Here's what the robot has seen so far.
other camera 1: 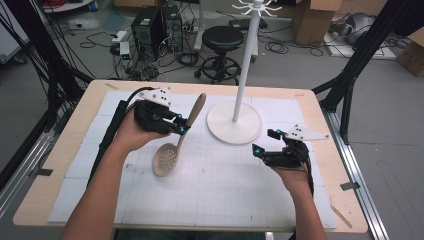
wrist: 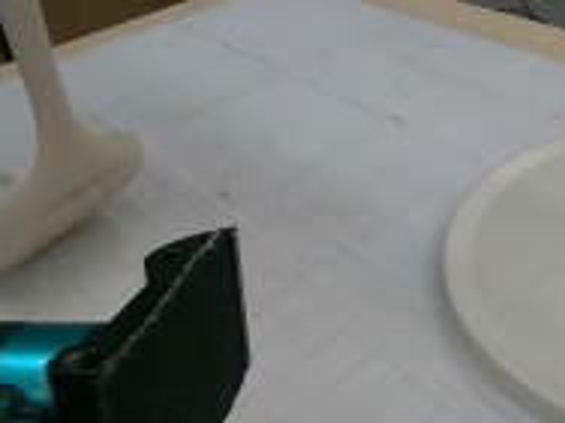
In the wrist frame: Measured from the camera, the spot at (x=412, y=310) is 278 millimetres away.
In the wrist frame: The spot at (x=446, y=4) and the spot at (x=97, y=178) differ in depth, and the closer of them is the spot at (x=97, y=178).
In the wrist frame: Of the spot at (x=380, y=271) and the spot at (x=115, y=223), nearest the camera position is the spot at (x=380, y=271).
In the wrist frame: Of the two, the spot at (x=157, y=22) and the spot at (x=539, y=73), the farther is the spot at (x=157, y=22).
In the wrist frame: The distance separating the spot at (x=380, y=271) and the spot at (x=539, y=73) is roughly 219 millimetres.
